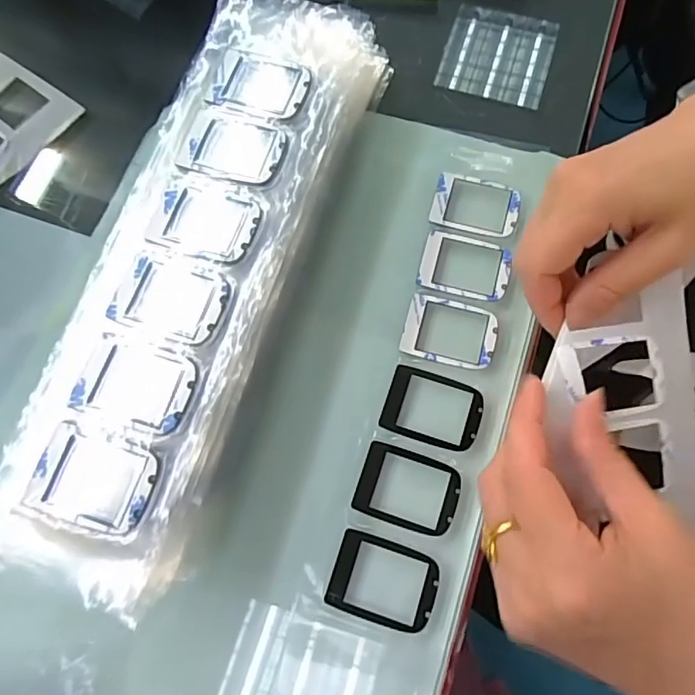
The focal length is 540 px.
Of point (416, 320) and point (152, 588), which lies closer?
point (152, 588)

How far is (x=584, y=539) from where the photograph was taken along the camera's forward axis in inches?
7.43

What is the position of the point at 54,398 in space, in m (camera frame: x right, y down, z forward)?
(-0.127, 0.021, 0.261)

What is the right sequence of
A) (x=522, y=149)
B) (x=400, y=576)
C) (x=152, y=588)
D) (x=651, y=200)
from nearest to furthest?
1. (x=651, y=200)
2. (x=152, y=588)
3. (x=400, y=576)
4. (x=522, y=149)

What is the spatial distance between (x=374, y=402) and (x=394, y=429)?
0.018m

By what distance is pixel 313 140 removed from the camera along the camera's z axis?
0.902ft

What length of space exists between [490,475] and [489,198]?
17.3 cm

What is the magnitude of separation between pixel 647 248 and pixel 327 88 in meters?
0.178

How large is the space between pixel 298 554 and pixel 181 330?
12.5 cm

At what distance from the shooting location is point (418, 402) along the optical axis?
0.296 meters

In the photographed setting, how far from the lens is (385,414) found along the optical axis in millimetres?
297

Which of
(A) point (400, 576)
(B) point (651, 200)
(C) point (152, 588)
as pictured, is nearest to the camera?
(B) point (651, 200)

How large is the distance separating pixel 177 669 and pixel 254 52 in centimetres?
31.4

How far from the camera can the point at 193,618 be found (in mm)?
291

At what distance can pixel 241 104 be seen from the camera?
28.1 centimetres

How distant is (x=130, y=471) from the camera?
25.0 cm

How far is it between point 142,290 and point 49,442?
0.075 metres

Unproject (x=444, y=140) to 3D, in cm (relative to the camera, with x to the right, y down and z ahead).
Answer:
(6.3, -13.3, 33.0)

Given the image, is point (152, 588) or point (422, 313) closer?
point (152, 588)

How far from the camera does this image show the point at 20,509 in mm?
256

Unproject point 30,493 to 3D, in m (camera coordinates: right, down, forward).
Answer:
(-0.132, 0.059, 0.256)

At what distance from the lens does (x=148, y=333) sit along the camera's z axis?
0.264 metres
